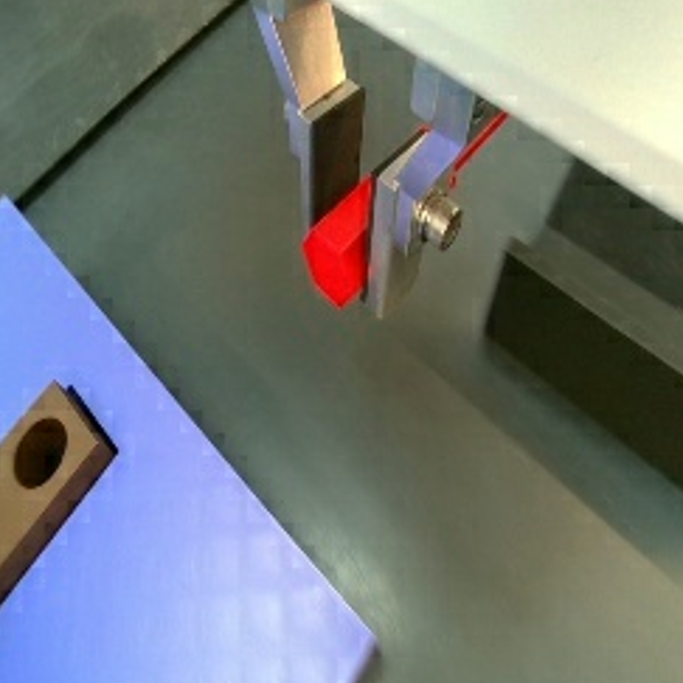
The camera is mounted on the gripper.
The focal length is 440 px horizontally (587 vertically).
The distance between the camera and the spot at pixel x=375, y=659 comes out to 0.170 metres.
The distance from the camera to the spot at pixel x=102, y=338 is 0.174 metres.
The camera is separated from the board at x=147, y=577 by 0.137 metres.
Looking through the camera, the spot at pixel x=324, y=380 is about 0.218 metres away.
